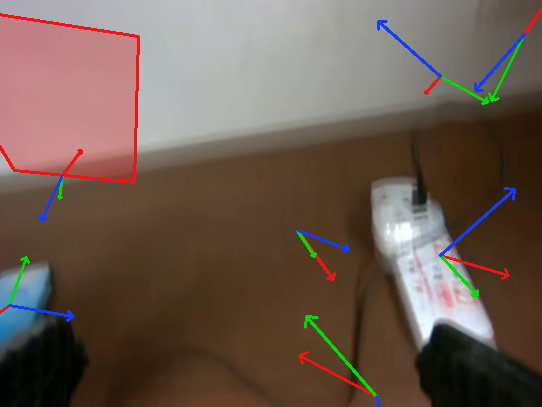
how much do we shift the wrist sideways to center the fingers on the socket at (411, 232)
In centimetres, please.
right by 15.9 centimeters
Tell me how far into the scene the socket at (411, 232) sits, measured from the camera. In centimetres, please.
roughly 37.4 centimeters
